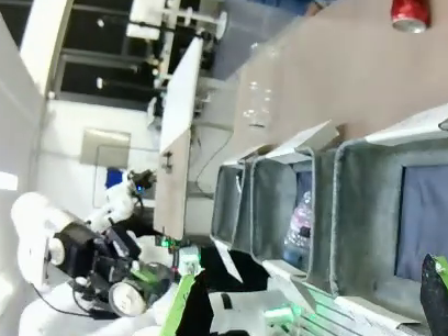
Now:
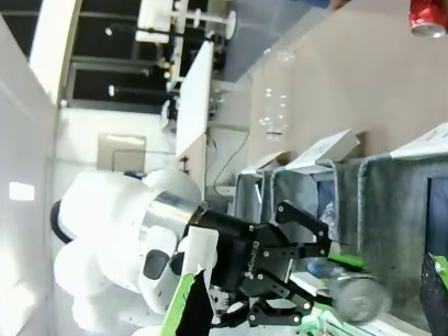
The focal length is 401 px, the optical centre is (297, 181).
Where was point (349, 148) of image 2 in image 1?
[328, 139]
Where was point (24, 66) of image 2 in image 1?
[15, 55]
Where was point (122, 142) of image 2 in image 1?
[107, 137]
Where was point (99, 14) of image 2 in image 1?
[91, 8]
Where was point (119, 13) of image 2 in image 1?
[111, 8]
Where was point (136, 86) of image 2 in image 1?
[124, 80]
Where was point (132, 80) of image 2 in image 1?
[120, 74]
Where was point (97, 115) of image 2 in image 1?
[83, 109]
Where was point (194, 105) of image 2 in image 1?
[181, 101]
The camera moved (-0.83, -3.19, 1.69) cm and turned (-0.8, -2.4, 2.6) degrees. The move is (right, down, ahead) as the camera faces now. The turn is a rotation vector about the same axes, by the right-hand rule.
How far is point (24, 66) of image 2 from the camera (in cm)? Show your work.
Same point in image 1: (15, 55)
Lens distortion: too large to triangulate
Depth by eye: about 351.1 cm
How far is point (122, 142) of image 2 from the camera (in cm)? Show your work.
Same point in image 1: (107, 137)
Lens distortion: too large to triangulate
Depth by eye: about 577.1 cm
